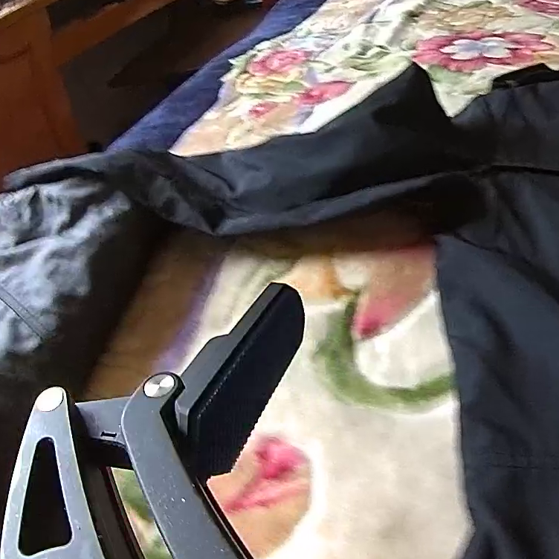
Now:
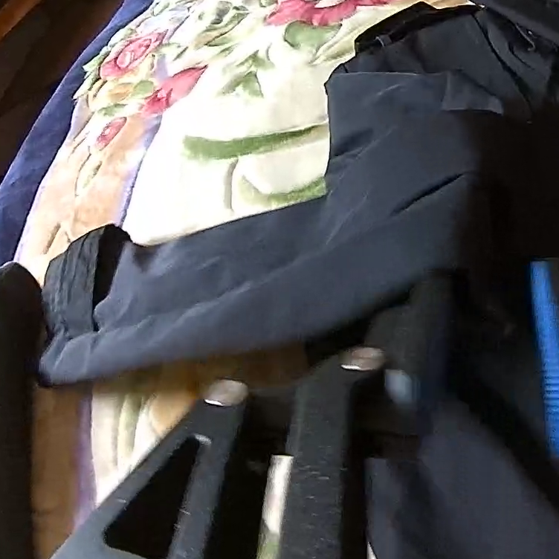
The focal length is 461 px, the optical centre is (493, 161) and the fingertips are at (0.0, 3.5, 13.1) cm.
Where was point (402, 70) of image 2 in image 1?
[525, 105]
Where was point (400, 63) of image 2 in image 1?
[523, 100]
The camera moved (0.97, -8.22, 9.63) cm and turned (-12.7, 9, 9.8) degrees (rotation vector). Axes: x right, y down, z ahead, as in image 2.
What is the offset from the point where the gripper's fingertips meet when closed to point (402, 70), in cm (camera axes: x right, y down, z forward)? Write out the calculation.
Match in image 1: (525, 105)
Lens distortion: small
Without the rotation = (525, 105) rotated by (12.7, -9, -9.8) degrees = (433, -2)
Shift in y = -2 − 70 = -72 px
Pixels from centre = -2 − 161 = -163 px
Depth = (focal length × move down − pixels from centre × move ahead) ÷ shift = (461 × (-8.22) − (-163) × 9.63) ÷ (-72) = (-3789.42 − (-1569.69)) ÷ (-72) = -2219.73 ÷ (-72) = 30.8 cm
Right of the camera ≈ -6.2 cm
Down from the camera ≈ -6.2 cm
From the fingertips = (right, down, depth) − fingertips = (-6.2, -6.2, 30.8) − (0.0, 3.5, 13.1) = (-6.2, -9.7, 17.7) cm
Between the fingers? no
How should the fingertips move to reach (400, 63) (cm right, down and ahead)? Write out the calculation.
Match in image 1: (523, 100)
Lens distortion: small
Without the rotation = (523, 100) rotated by (12.7, -9, -9.8) degrees = (429, -7)
Shift in y = -7 − 63 = -70 px
Pixels from centre = -7 − 161 = -168 px
Depth = (focal length × move down − pixels from centre × move ahead) ÷ shift = (461 × (-8.22) − (-168) × 9.63) ÷ (-70) = (-3789.42 − (-1617.84)) ÷ (-70) = -2171.58 ÷ (-70) = 31.0 cm
Right of the camera ≈ -6.5 cm
Down from the camera ≈ -6.8 cm
From the fingertips = (right, down, depth) − fingertips = (-6.5, -6.8, 31.0) − (0.0, 3.5, 13.1) = (-6.5, -10.3, 17.9) cm
Between the fingers? no
